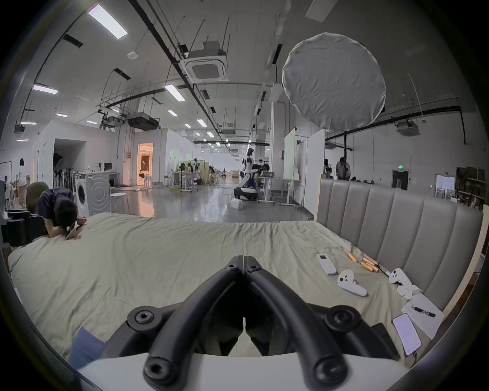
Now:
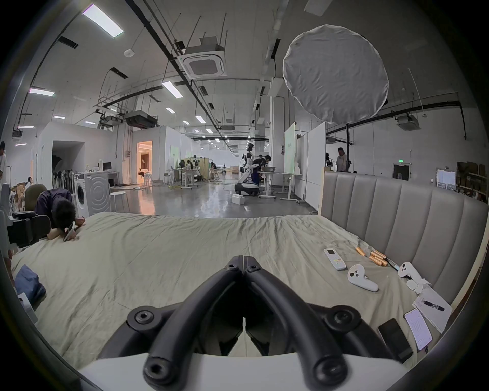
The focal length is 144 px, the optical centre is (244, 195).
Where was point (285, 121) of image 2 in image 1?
[285, 126]
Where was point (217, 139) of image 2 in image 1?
[218, 143]
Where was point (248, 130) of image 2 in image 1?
[249, 135]
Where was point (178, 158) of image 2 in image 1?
[179, 161]
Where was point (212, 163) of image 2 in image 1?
[211, 167]
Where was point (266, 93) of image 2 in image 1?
[267, 98]
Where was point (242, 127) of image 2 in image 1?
[243, 132]
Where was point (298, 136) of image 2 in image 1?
[298, 141]
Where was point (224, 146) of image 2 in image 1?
[224, 150]
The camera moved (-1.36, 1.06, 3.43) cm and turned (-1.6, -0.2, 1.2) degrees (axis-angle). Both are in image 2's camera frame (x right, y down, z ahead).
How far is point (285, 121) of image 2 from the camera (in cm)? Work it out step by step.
In image 1: (285, 126)
Lens distortion: too large to triangulate
Estimated depth ≈ 548.6 cm
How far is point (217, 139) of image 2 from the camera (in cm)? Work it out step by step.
In image 1: (218, 143)
Lens distortion: small
Without the rotation = (218, 143) rotated by (1.6, 0.2, -1.2) degrees = (217, 139)
Disparity in x = 217 - 217 = 0 px, too small to triangulate
Estimated depth ≈ 684.8 cm
